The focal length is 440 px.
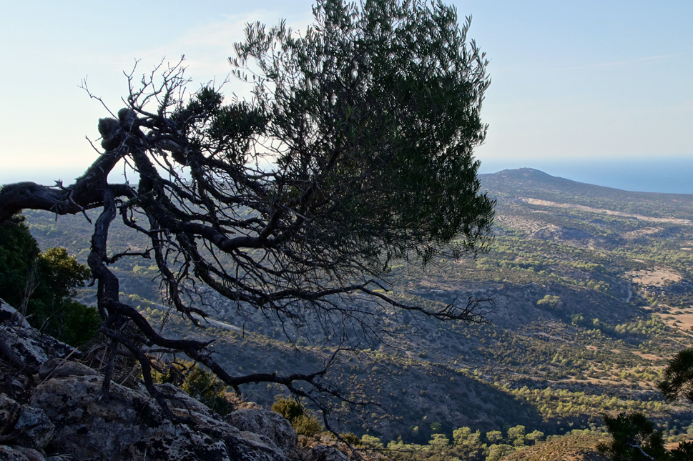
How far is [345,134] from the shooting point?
16.5ft

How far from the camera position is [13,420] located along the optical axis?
4.17 m

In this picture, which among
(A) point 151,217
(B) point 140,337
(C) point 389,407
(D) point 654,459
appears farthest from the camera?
(C) point 389,407

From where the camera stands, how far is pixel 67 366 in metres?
5.35

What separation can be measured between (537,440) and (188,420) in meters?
33.6

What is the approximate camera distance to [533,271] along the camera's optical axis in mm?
67563

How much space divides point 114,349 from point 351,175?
10.0ft

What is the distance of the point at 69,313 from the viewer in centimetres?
1560

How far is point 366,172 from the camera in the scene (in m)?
5.23

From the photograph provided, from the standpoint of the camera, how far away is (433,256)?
626cm

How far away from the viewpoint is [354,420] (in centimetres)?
2901

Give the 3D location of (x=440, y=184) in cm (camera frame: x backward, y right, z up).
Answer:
(-571, 126, 62)

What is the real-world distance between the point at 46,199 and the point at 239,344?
97.5 ft

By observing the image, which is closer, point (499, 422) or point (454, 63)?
point (454, 63)

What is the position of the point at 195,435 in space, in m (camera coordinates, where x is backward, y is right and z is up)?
(-4.79, -1.58, -2.17)

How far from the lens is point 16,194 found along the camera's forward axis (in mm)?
5200

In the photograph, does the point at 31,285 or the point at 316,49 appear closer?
the point at 316,49

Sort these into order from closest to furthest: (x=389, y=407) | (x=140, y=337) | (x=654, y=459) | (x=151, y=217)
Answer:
1. (x=140, y=337)
2. (x=151, y=217)
3. (x=654, y=459)
4. (x=389, y=407)

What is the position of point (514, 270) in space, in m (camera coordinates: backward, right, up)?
(-65.82, 26.00, -6.13)

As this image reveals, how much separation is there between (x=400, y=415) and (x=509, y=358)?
20101 millimetres

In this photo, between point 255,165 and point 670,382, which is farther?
point 670,382

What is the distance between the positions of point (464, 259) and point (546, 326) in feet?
46.1

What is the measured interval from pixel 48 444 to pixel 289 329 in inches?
1239
